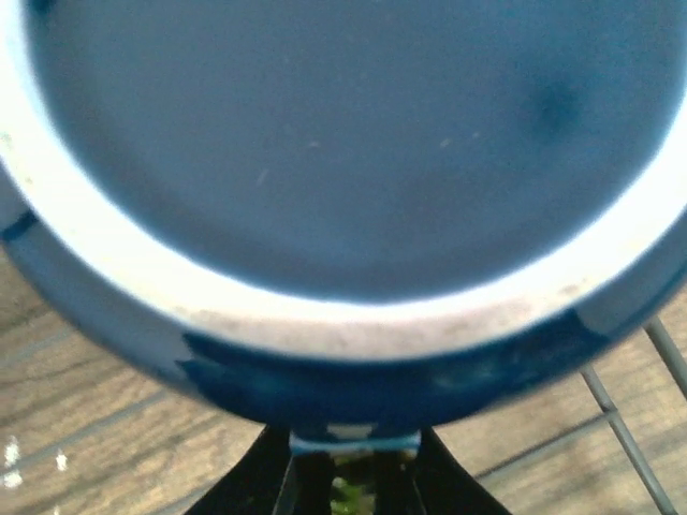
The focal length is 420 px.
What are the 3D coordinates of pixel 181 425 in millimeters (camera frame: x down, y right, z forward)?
(57, -54, 140)

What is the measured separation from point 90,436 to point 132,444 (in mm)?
15

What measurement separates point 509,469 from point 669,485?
0.050 m

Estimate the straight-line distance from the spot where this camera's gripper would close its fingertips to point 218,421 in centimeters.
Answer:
6.5

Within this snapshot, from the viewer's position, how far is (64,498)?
0.137m

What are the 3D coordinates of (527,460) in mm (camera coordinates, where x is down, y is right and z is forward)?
(66, 61, 135)

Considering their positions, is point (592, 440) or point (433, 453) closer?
point (433, 453)

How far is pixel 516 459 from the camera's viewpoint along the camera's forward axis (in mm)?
135

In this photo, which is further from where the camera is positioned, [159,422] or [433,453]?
[159,422]

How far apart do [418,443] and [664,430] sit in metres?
0.120

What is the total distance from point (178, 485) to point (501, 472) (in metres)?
0.106

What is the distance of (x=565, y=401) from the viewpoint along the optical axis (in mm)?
138

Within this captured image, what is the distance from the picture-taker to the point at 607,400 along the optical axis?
0.451 ft

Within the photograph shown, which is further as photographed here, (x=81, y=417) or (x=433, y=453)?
(x=81, y=417)

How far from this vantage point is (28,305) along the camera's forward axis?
148 mm

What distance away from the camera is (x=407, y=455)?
0.218 ft

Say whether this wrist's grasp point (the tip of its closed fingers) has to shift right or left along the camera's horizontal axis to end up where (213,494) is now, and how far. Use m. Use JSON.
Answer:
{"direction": "left", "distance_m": 0.019}

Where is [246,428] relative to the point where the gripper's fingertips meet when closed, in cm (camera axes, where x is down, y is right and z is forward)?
(2.3, -3.3, 4.4)

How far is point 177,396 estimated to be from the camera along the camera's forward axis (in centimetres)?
14.2

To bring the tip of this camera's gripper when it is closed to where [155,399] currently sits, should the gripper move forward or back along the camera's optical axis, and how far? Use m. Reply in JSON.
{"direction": "forward", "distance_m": 0.047}

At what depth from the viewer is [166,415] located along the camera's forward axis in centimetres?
14.1

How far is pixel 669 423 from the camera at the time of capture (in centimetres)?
13.6

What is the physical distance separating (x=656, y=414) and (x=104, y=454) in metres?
0.184

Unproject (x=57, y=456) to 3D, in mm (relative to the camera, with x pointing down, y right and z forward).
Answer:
(67, -96, 139)
